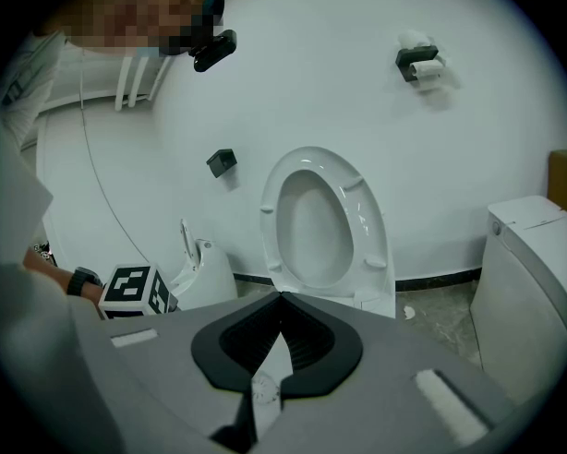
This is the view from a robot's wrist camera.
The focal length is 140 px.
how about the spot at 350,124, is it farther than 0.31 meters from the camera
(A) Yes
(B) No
A
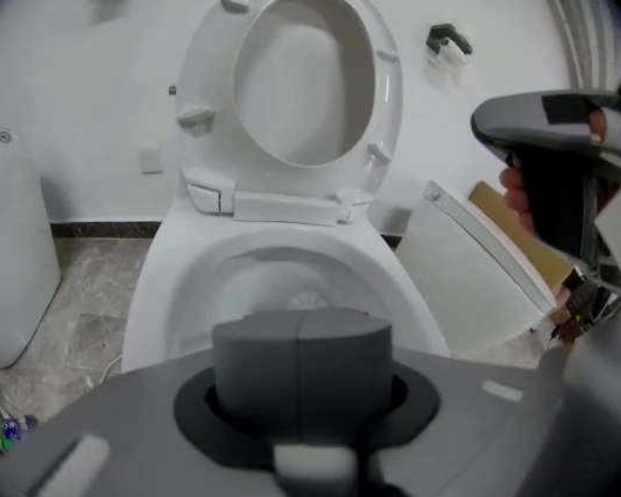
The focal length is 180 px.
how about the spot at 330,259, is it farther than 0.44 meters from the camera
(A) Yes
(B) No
B
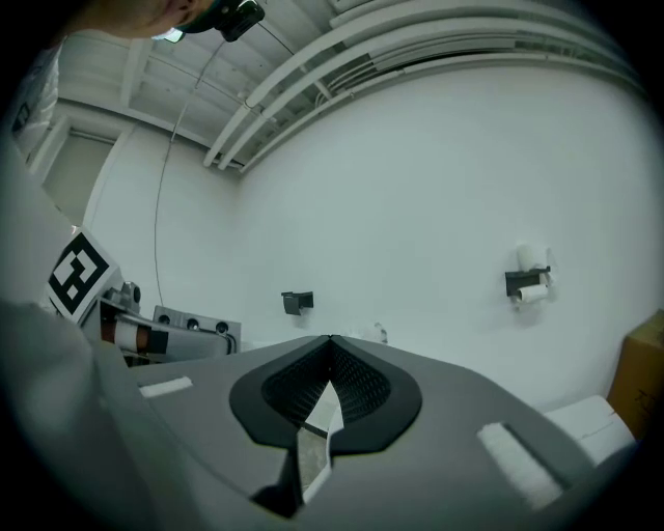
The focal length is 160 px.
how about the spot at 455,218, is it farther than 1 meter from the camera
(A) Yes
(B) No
B
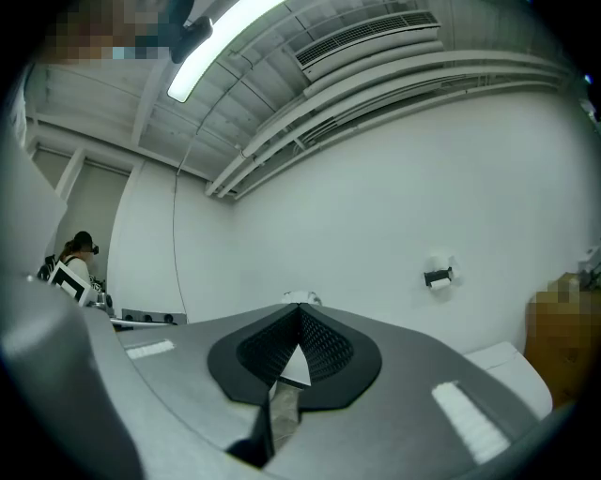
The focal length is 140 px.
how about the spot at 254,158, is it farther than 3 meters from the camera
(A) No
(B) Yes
A
